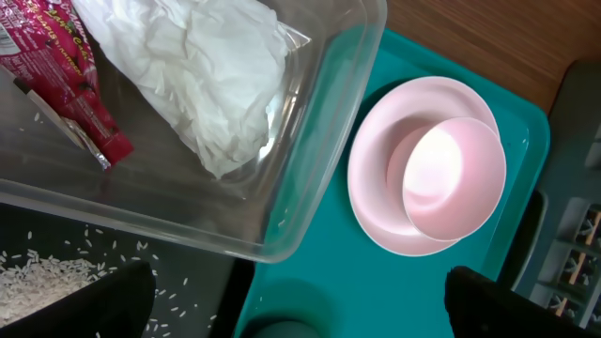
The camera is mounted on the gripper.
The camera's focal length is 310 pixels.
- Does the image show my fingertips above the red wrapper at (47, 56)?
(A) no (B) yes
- A
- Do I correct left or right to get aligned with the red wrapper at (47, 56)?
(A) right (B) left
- B
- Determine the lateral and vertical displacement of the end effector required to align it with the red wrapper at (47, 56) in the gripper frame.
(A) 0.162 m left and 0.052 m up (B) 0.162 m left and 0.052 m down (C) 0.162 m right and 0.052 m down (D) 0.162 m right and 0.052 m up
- A
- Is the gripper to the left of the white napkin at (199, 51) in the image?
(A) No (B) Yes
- A
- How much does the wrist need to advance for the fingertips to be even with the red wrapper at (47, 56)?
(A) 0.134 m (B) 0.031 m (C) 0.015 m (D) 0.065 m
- A
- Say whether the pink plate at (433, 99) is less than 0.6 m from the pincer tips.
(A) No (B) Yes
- B
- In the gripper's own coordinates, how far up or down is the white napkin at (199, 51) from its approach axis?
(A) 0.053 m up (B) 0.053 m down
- A
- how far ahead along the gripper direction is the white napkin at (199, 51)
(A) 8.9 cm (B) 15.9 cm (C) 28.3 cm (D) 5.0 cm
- B
